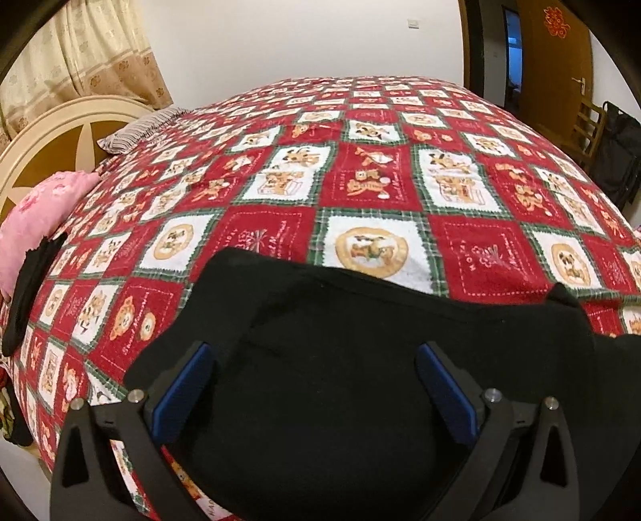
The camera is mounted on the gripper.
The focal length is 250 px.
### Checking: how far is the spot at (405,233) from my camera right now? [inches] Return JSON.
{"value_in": 6.8}

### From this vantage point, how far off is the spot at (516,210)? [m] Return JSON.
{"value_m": 0.169}

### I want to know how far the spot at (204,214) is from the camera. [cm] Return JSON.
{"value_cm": 23.2}

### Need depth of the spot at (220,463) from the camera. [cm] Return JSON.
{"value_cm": 7.9}

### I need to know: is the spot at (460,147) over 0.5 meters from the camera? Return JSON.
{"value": false}

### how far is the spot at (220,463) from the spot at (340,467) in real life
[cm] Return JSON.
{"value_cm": 5.2}

